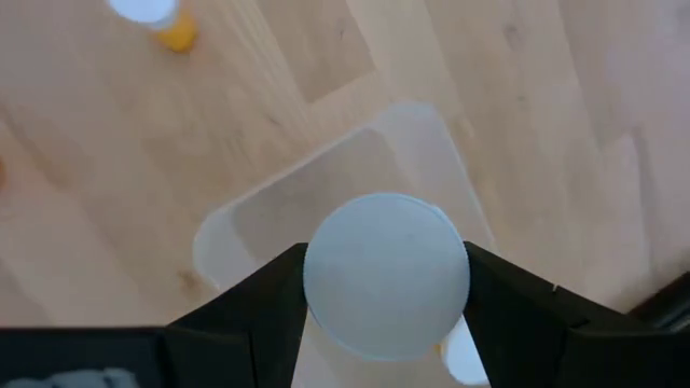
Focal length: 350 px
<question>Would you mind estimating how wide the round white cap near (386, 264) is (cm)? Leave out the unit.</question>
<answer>4.3</answer>
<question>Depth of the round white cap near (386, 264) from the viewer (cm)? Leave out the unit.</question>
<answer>9.0</answer>
